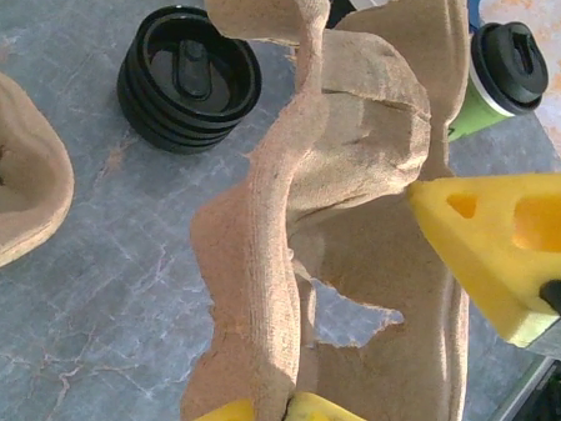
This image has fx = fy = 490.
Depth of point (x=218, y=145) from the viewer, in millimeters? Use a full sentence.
From the viewpoint of this photo, point (x=218, y=145) is 400 millimeters away.
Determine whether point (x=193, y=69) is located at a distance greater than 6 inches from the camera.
yep
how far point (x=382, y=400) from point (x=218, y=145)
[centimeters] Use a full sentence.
Point (x=218, y=145) lies at a distance from point (x=382, y=400) of about 29.2 centimeters.
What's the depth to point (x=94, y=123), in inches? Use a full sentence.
Point (x=94, y=123) is at a depth of 13.9 inches.
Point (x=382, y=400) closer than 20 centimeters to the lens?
yep
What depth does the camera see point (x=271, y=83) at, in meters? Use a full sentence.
Point (x=271, y=83) has a depth from the camera of 0.451 meters.
